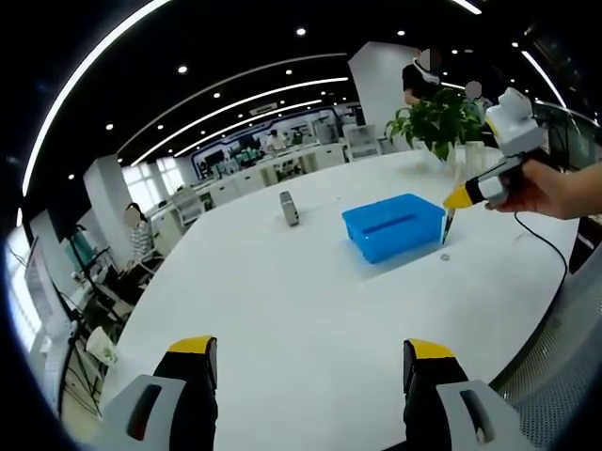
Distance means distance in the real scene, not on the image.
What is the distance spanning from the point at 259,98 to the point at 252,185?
3.29 metres

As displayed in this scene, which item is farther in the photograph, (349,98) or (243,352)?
(349,98)

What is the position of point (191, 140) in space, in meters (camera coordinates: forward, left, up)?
(4.483, 3.594, 3.112)

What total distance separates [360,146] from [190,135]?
495.6 cm

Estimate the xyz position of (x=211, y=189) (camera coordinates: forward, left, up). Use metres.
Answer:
(2.466, 1.431, 0.789)

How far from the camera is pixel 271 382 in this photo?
0.18 metres

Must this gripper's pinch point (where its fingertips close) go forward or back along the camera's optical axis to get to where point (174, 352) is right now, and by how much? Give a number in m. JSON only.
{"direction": "back", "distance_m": 0.043}

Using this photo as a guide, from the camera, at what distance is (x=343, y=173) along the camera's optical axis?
0.89 m

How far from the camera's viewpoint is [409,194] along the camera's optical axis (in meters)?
0.39

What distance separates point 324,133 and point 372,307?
3451mm

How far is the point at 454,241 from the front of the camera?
29.4 centimetres

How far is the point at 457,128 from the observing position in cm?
44.9

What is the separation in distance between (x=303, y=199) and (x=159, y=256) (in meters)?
1.92

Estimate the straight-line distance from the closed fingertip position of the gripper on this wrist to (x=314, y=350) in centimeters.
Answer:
11.7

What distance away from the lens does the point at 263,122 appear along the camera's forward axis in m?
4.55

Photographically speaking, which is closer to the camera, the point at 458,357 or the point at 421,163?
the point at 458,357

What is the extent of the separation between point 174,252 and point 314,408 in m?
0.75

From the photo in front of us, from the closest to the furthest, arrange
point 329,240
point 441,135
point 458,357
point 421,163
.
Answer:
1. point 458,357
2. point 329,240
3. point 441,135
4. point 421,163

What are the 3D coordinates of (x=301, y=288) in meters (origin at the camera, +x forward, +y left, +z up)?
(0.312, 0.018, -0.070)

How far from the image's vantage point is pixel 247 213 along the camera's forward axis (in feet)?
2.45

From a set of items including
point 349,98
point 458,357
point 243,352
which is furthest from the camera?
point 349,98

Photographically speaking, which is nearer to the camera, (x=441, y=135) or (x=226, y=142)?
(x=441, y=135)

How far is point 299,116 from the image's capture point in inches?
179.42

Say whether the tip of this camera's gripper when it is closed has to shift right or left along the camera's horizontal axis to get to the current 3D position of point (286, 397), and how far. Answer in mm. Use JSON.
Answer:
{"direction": "left", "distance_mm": 31}

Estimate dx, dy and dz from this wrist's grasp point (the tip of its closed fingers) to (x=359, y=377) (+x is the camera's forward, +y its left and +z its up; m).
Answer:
(0.053, -0.045, -0.078)

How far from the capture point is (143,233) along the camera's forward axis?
1.50 metres

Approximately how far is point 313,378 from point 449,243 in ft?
1.00
